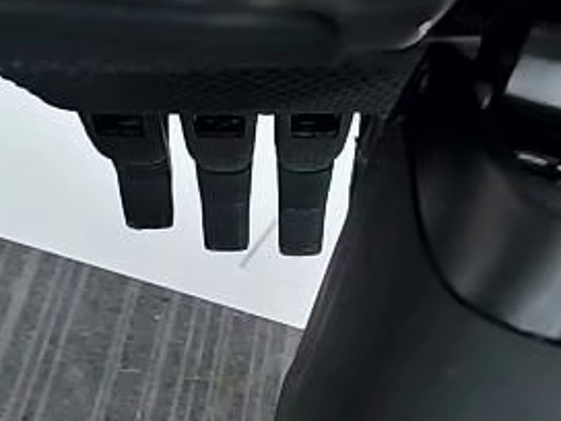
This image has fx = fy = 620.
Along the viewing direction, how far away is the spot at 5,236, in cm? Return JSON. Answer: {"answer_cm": 66.3}
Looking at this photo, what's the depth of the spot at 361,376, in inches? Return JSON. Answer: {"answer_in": 2.2}
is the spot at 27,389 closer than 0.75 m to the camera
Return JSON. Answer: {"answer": true}
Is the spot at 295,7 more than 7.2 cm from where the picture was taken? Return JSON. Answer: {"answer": false}
